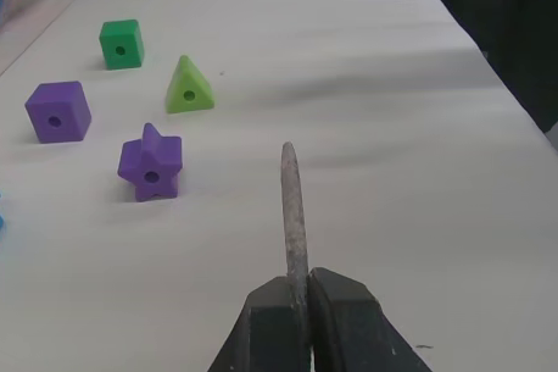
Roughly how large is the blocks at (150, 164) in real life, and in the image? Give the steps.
True span ≈ 4.0 cm
Edges: (150, 123), (150, 199)
Span in the image = 199 - 123 = 76 px
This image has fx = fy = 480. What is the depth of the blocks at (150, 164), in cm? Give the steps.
Distance from the camera = focal length * true span / span in the image = 480 * 4.0 / 76 = 25.3 cm
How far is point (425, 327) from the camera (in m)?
0.187
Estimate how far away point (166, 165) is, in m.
0.248
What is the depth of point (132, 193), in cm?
26.6
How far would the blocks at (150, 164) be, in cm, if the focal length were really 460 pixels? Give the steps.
Distance from the camera = focal length * true span / span in the image = 460 * 4.0 / 76 = 24.2 cm
